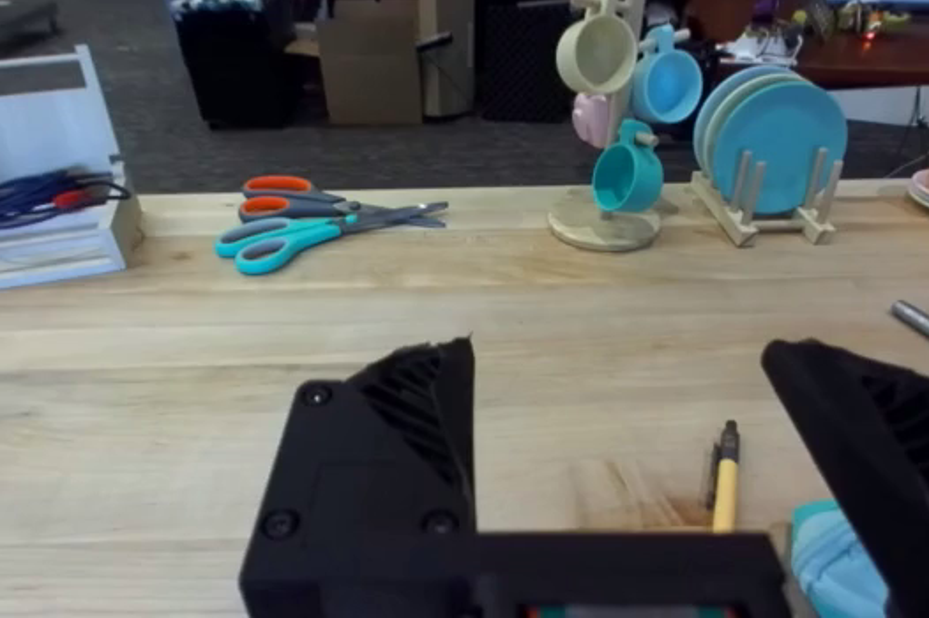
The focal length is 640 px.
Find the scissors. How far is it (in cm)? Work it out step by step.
Position in the image: (262, 244)
Opposite edges: (221, 256), (448, 205)
Size in the image = √((448 − 221)² + (256 − 205)²) = 233 px
Real size ≈ 21.1 cm
Distance from the camera = focal length × real size / size in the image = 640 × 21.1 / 233 = 58.0 cm
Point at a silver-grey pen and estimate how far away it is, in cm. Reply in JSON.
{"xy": [906, 311], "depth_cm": 46.9}
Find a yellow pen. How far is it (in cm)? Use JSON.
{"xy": [730, 438], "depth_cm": 37.5}
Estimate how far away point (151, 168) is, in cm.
282.1
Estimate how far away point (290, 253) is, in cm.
55.4
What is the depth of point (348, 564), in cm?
9.7
